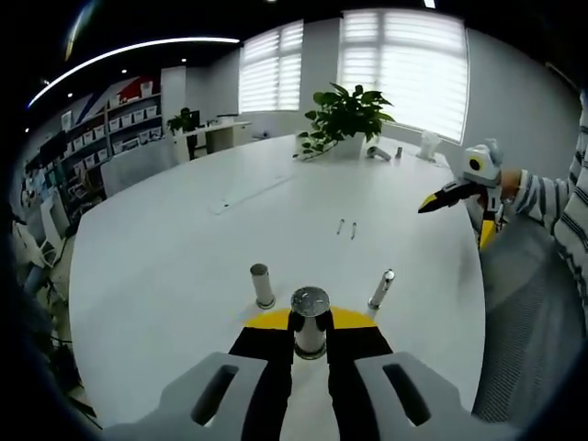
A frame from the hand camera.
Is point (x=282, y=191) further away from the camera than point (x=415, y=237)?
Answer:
yes
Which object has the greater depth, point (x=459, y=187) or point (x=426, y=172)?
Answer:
Point (x=426, y=172), I'd say.
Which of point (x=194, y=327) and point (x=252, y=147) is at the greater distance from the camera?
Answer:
Point (x=252, y=147) is more distant.
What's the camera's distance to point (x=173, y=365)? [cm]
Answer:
Somewhere near 14.0 cm.
